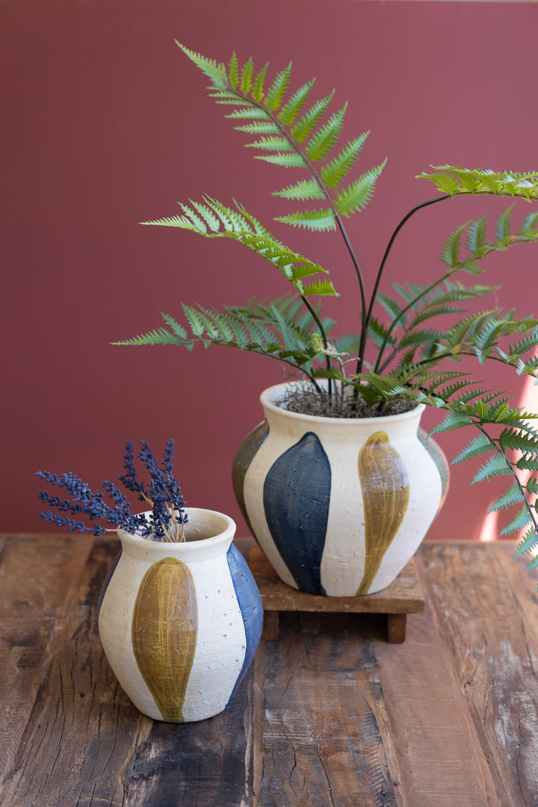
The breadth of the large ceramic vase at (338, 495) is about 225 millimeters.
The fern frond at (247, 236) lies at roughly 1140 millimeters from the camera.
